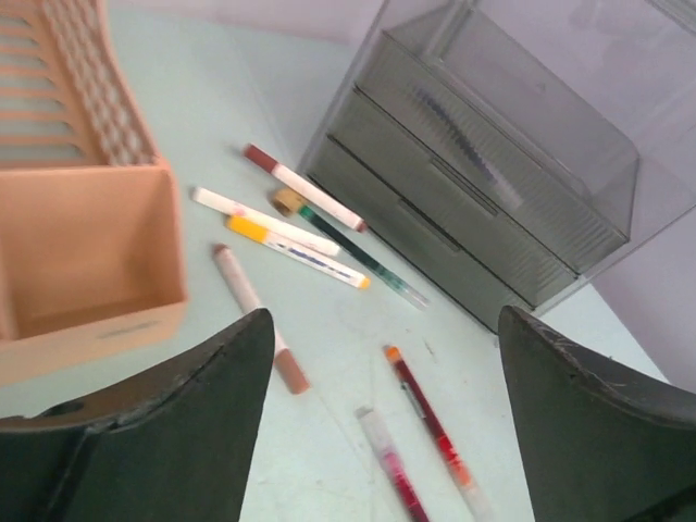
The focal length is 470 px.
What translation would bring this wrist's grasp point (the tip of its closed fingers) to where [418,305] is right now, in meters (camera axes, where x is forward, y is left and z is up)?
(0.268, -0.051, -0.021)

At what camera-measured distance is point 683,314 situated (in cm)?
55.7

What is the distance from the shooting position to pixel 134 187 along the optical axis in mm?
266

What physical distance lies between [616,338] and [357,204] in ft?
1.193

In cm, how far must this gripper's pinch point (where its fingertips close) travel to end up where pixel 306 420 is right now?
18.8

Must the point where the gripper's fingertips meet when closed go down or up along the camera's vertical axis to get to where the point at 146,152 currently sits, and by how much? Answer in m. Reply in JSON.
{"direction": "up", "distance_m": 0.080}

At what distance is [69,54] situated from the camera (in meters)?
0.363

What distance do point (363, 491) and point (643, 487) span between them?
0.266 m

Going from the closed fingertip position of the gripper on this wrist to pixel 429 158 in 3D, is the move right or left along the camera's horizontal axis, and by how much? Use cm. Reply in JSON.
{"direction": "right", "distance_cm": 5.4}

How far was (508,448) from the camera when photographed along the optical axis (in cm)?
36.8

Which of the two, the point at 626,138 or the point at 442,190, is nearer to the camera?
the point at 442,190

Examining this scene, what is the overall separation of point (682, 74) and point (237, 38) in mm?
457

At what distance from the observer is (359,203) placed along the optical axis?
427 millimetres

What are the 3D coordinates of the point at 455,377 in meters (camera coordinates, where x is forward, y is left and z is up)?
(0.388, -0.091, -0.099)

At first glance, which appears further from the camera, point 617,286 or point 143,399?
point 617,286

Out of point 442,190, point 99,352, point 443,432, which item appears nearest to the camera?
point 99,352

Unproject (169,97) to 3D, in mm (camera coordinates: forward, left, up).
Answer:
(435, 160, 147)

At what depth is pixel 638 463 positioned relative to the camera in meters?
0.063

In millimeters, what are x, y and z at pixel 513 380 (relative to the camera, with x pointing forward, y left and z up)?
(128, -47, -34)

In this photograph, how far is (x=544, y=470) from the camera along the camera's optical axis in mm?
104

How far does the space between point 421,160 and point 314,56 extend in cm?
30.2

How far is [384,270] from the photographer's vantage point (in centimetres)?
41.8

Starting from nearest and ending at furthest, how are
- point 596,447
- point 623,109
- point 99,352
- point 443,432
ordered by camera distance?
point 596,447 < point 99,352 < point 443,432 < point 623,109

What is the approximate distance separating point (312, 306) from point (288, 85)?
0.287 m

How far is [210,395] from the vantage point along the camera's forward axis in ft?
0.326

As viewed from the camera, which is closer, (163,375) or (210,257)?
(163,375)
